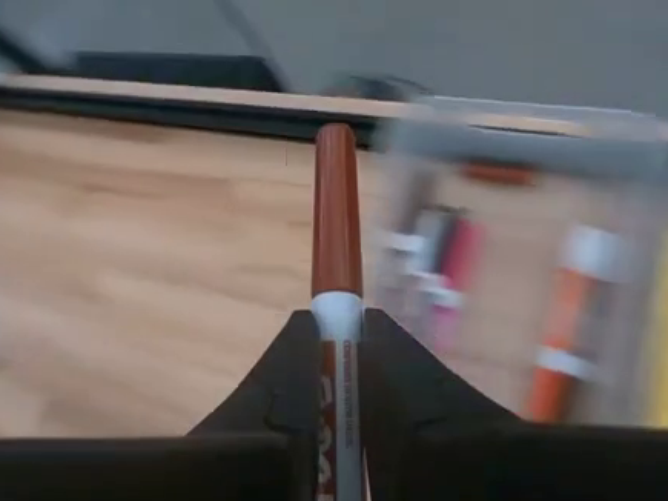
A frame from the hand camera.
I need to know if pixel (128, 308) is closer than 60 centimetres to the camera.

yes

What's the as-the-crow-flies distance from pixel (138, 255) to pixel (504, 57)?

approx. 107.0 centimetres

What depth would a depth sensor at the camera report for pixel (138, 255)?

approx. 40.7 centimetres

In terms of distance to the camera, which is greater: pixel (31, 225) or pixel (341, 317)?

pixel (31, 225)

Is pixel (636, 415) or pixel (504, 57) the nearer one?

pixel (636, 415)

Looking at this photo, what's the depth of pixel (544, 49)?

approx. 117.5 centimetres

